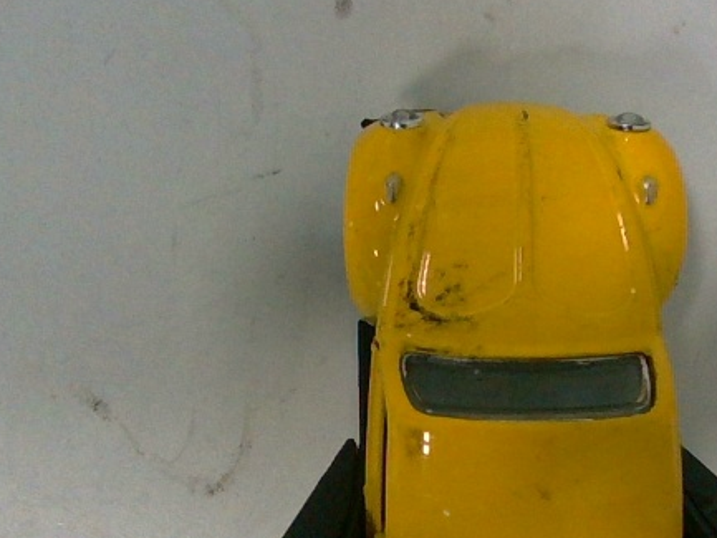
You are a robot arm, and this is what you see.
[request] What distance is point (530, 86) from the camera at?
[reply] It's about 0.111 m away.
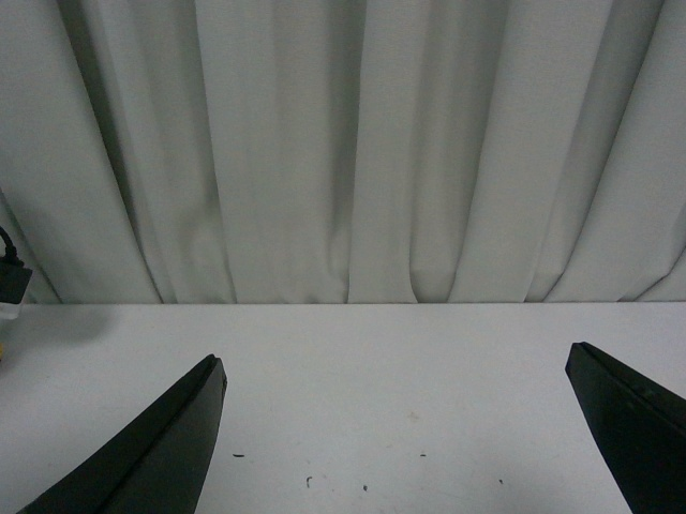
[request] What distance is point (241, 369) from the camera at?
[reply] It's about 0.445 m away.
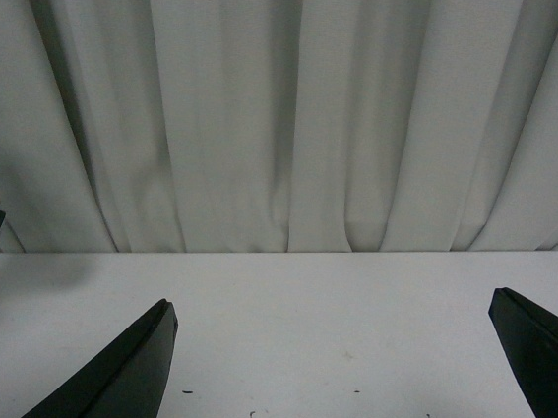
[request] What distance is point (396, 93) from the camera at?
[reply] It's about 0.413 m away.
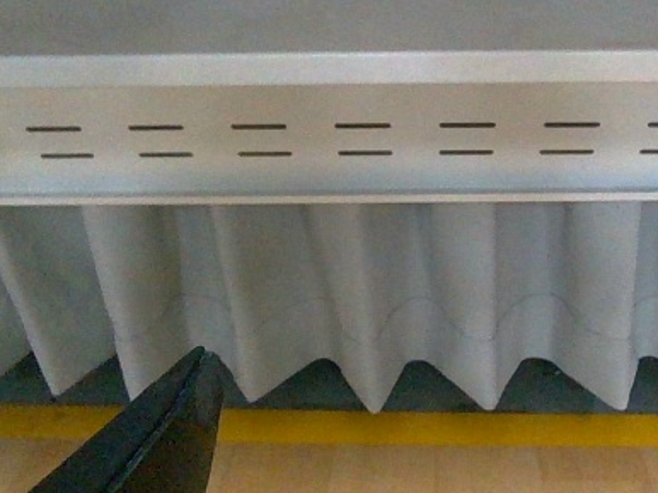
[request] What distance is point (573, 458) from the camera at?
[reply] It's about 0.771 m away.
